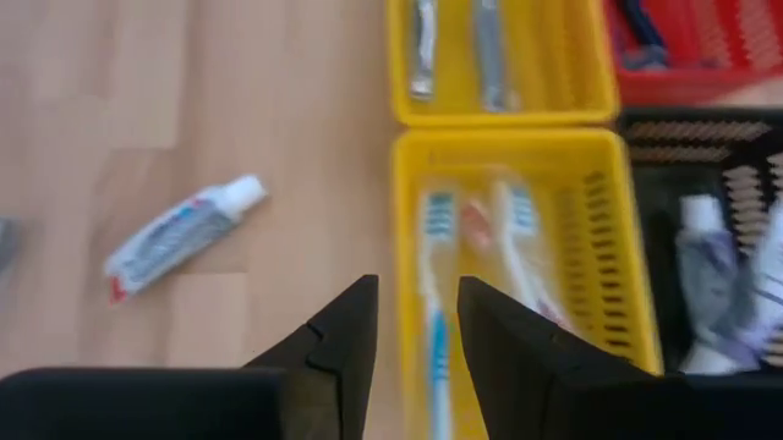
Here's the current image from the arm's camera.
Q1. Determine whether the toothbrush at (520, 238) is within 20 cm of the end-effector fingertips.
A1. yes

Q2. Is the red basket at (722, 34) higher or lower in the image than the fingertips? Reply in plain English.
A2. In the image, the red basket at (722, 34) appears higher than the fingertips.

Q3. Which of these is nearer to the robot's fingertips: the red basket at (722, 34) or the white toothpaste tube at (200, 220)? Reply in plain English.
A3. The white toothpaste tube.

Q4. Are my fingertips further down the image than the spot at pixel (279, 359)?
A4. No.

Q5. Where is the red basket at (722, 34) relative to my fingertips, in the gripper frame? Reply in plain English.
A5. It's 20.5 cm right, 8.0 cm up and 18.7 cm forward.

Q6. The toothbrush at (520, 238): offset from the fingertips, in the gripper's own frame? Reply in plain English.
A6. The fingertips will meet the toothbrush at (520, 238) after a gripper-frame move of 5.6 cm right, 2.3 cm down and 9.1 cm forward.

